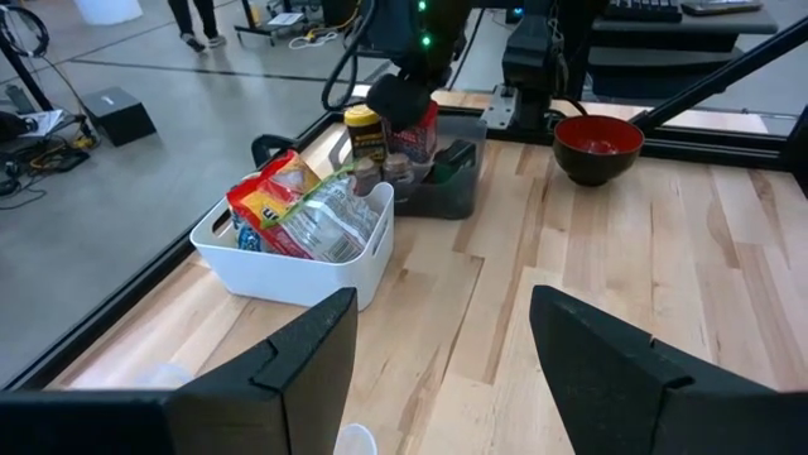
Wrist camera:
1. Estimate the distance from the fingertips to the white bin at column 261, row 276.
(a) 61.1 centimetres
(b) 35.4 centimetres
b
